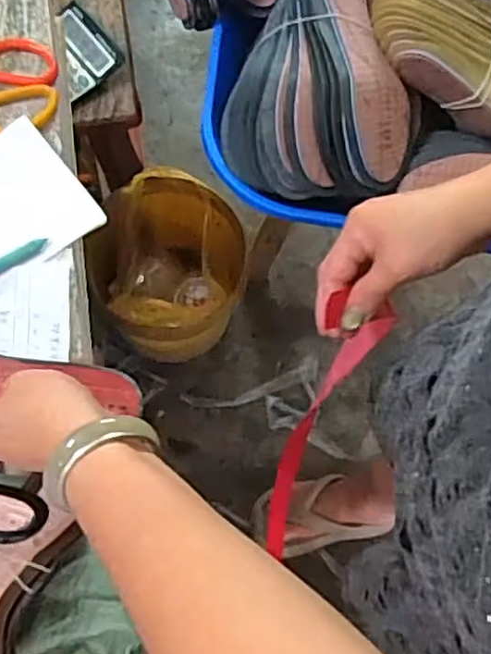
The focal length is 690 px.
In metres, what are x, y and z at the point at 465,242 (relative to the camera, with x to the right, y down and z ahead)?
(0.136, -0.053, 0.437)

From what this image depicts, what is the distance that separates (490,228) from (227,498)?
3.124 ft

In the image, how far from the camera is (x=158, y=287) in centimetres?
124.3

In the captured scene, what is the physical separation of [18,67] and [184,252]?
73.9 centimetres

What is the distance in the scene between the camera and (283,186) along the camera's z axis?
743 millimetres

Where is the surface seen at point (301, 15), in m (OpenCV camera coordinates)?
(0.060, -0.332, 0.724)

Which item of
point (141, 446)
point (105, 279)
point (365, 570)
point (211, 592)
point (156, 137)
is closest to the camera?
point (211, 592)

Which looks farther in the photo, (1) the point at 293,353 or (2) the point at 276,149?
(1) the point at 293,353

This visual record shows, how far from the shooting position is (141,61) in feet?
5.26

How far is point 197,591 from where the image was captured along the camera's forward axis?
0.994ft

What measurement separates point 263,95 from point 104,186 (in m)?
0.49

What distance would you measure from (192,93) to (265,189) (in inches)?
33.46

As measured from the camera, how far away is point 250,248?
127.5 centimetres

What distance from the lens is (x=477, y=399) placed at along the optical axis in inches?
12.94

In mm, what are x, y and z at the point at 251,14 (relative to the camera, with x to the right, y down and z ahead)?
(7, -395, 855)

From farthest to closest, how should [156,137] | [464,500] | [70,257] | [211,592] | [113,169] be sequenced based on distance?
1. [156,137]
2. [113,169]
3. [70,257]
4. [464,500]
5. [211,592]

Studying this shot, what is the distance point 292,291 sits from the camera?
1391 mm

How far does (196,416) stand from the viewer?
1312 millimetres

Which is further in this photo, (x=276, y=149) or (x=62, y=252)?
(x=276, y=149)

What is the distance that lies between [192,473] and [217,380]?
0.18m

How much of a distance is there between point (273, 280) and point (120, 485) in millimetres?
1042

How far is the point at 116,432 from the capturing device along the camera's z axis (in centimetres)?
39.5

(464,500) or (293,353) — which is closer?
(464,500)
